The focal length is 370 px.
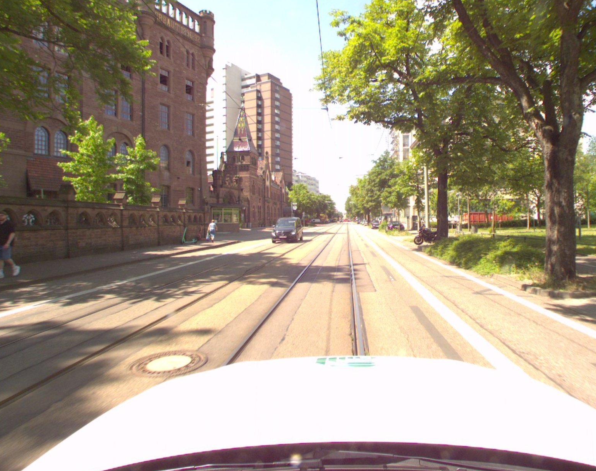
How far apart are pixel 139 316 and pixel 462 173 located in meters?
14.9

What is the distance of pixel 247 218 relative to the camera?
191 ft

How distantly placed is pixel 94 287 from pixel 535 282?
10543 millimetres

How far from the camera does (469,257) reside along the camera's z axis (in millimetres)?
12185

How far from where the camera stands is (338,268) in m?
12.1

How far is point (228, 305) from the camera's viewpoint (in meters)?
7.14

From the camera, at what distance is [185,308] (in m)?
6.97

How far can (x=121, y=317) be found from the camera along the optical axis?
6507mm

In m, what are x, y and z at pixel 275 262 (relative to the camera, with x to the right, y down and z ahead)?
(-0.76, 0.98, 14.04)

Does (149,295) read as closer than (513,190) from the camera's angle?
Yes

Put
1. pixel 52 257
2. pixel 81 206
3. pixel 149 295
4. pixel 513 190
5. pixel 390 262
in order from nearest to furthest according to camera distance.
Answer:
pixel 149 295 → pixel 390 262 → pixel 52 257 → pixel 81 206 → pixel 513 190

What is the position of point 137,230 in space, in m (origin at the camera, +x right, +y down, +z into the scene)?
(-8.22, -0.33, 20.52)

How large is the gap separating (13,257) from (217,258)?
22.8 feet

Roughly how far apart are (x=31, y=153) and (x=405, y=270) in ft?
91.1

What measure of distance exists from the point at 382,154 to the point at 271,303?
43507 mm

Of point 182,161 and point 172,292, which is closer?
point 172,292

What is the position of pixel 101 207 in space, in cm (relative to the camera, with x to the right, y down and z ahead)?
(-870, -131, 1784)

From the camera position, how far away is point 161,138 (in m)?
35.6

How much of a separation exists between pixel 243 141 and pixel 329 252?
1749 inches

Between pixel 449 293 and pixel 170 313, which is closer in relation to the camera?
pixel 170 313

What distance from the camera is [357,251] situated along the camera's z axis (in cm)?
1826

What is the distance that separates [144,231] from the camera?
2123cm

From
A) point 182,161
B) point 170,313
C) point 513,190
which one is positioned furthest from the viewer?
point 182,161
